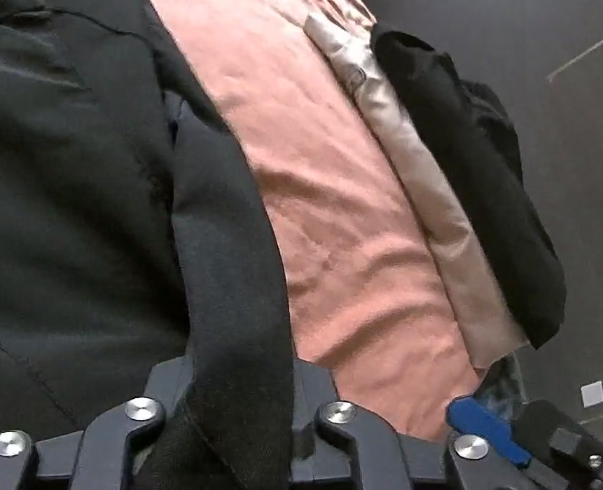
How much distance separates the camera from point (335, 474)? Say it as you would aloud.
Three inches.

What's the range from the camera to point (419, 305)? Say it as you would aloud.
Fifteen inches.

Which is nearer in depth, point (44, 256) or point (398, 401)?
Point (44, 256).

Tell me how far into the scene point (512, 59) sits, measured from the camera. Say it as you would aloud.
Forty-seven inches.

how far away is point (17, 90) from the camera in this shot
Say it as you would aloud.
Five inches.

